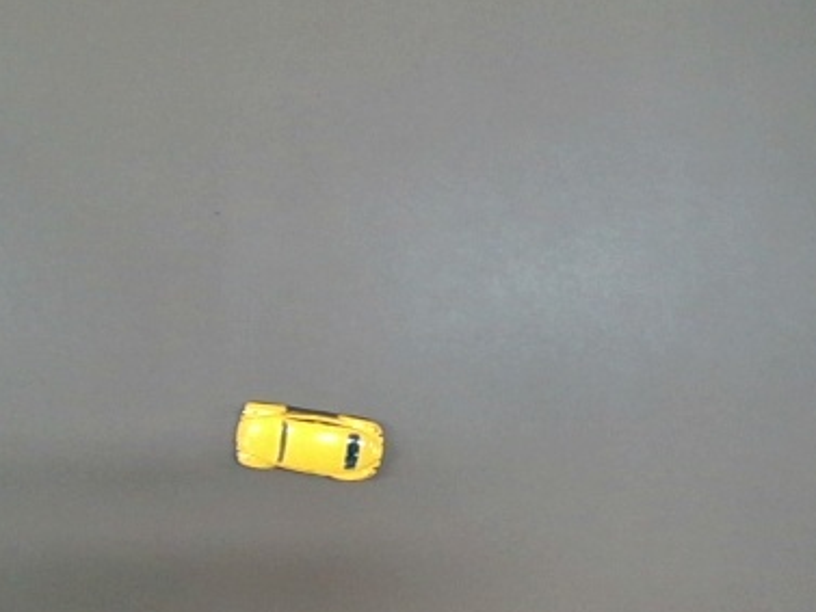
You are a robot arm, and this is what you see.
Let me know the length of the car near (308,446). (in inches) 4.1
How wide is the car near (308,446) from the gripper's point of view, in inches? 1.7
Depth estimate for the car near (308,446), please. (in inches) 23.0
